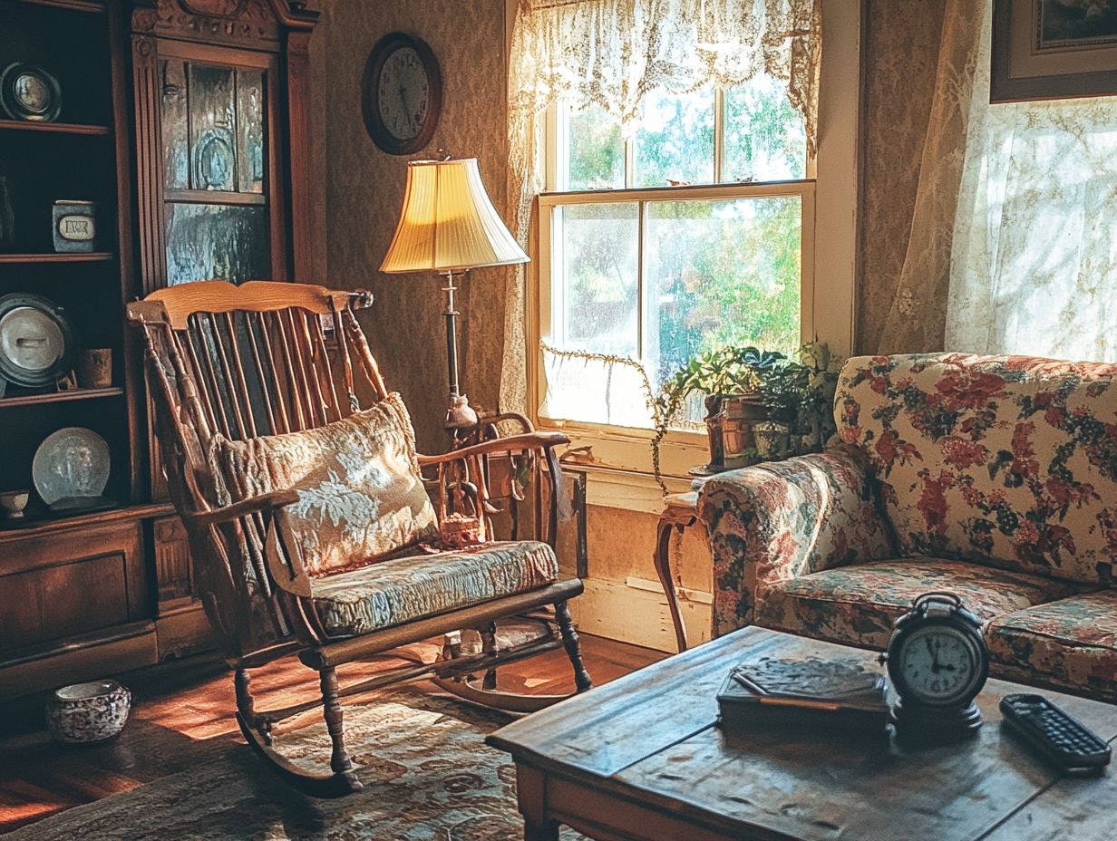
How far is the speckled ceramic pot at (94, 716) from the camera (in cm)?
325.8
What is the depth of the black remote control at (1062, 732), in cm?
185.5
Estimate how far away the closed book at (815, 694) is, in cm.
197.5
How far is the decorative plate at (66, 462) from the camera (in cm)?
384.0
